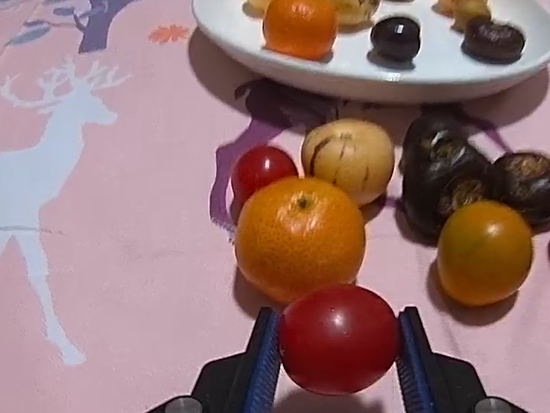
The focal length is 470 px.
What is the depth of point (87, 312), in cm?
16.5
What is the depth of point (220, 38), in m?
0.244
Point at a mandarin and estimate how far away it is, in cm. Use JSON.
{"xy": [300, 248], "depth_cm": 15.3}
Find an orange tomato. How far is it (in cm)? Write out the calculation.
Position in the image: (485, 252)
Edges: (484, 199), (484, 306)
Apparent size = 306 - 199 = 107 px
True size ≈ 3.9 cm
Distance = focal length × true size / apparent size = 470 × 3.9 / 107 = 17.1 cm
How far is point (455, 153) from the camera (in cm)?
18.8
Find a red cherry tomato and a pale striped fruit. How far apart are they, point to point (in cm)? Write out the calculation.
Red cherry tomato: pixel (338, 334), depth ≈ 10.9 cm
Pale striped fruit: pixel (348, 160), depth ≈ 18.8 cm
Gap across the image ≈ 4.9 cm
Depth gap = 18.8 - 10.9 = 7.9 cm
Distance = √(gap across the image² + depth gap²) = √(4.9² + 7.9²) = 9.3 cm
